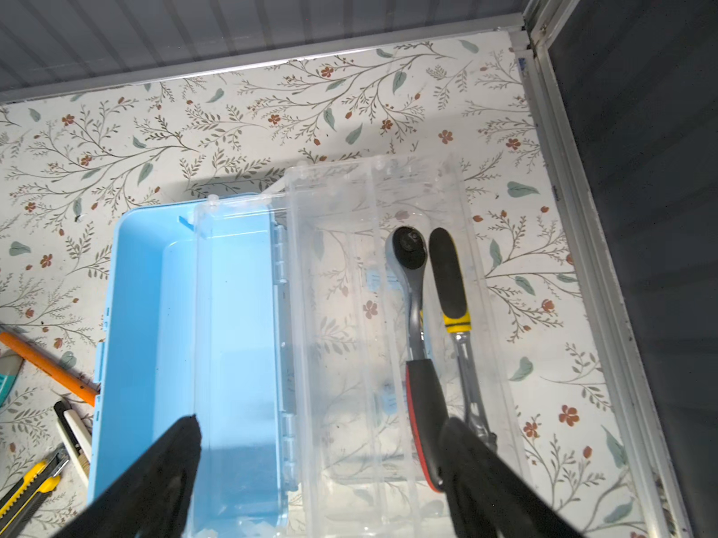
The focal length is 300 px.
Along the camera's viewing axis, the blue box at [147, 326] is 28.6 cm out.
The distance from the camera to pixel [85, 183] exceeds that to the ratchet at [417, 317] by 14.9 cm.
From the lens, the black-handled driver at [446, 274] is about 20.7 cm away.
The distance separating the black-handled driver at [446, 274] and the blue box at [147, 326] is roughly 28.9 cm.
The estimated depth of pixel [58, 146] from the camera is 36.0 cm.
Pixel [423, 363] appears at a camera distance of 19.5 cm.
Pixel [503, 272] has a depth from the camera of 33.2 cm.
